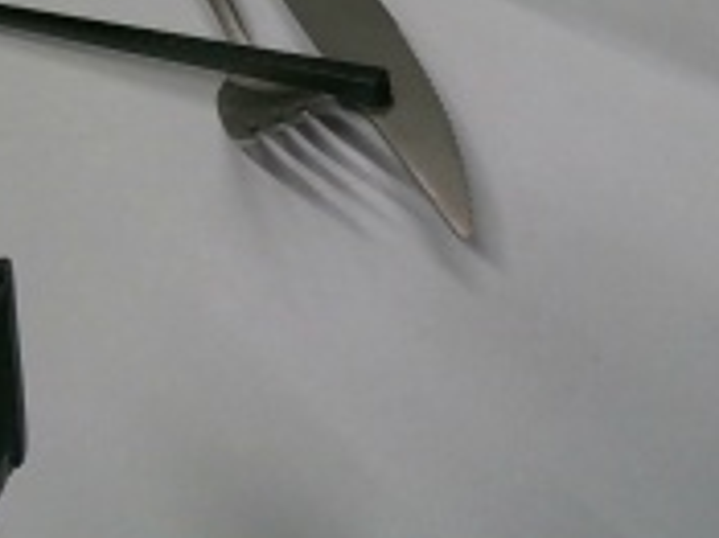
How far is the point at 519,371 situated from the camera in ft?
0.496

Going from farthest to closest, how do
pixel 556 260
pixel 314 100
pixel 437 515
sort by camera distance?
1. pixel 314 100
2. pixel 556 260
3. pixel 437 515

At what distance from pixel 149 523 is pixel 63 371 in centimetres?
3.8

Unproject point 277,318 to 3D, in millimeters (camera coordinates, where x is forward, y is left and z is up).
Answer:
(169, 15, -9)

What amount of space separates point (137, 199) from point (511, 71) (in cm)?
8.8

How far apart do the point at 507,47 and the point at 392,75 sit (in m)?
0.029

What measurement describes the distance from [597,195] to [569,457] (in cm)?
5.6

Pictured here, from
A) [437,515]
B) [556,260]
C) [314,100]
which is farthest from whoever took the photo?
[314,100]

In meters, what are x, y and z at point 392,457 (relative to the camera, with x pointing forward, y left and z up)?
(0.146, -0.005, -0.030)

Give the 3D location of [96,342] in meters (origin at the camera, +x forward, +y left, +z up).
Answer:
(0.173, 0.051, -0.014)

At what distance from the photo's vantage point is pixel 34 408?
0.165 meters

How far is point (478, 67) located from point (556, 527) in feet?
0.357

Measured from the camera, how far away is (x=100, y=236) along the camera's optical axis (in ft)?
0.628

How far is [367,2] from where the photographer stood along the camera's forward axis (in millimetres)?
220

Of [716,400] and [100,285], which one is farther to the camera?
[100,285]

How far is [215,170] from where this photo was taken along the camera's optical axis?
7.77 inches

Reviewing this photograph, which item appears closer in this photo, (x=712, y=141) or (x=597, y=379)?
(x=597, y=379)

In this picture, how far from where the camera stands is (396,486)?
0.143m

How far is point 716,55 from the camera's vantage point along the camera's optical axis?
0.625ft

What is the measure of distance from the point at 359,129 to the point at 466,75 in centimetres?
2.8

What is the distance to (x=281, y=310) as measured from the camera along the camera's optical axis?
169 millimetres

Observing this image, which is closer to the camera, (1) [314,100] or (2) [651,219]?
(2) [651,219]

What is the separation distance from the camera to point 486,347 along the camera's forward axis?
155 mm
